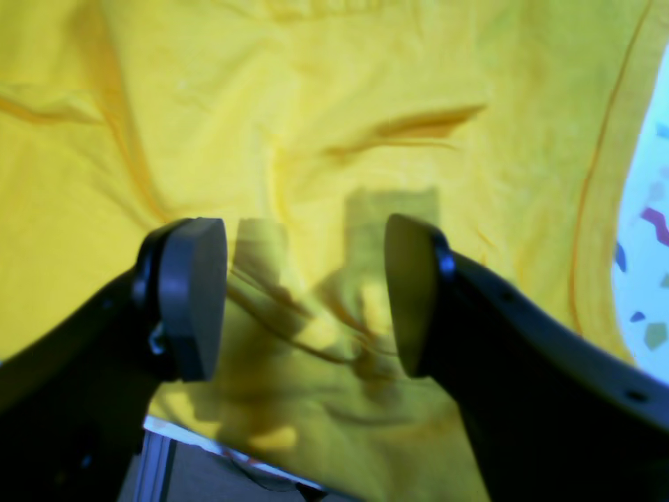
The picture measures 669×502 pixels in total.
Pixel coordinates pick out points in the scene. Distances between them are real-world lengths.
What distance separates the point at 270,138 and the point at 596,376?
142 millimetres

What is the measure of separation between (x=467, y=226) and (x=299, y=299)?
79 millimetres

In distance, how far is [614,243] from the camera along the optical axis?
178mm

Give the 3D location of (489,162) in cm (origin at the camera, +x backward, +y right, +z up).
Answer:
(-17.4, 6.7, 3.9)

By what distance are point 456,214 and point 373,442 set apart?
0.337 ft

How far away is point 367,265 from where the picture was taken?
16.5 centimetres

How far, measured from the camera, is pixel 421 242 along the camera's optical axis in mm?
92

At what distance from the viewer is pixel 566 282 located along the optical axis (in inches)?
6.88

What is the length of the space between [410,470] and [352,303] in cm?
7.3

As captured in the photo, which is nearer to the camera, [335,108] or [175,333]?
[175,333]

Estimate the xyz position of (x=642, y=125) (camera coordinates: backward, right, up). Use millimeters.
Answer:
(-181, 136, 56)

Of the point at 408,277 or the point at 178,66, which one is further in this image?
the point at 178,66

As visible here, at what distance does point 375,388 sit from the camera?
0.160 m

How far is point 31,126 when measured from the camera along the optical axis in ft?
0.503

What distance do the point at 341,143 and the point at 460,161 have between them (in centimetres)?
5.3

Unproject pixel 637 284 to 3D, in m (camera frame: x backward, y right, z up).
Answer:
(-0.180, 0.133, -0.015)

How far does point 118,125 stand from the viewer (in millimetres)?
157

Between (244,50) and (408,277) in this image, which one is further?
(244,50)

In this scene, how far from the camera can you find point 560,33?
179mm

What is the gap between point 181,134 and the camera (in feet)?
0.516

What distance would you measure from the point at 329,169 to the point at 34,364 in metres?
0.132
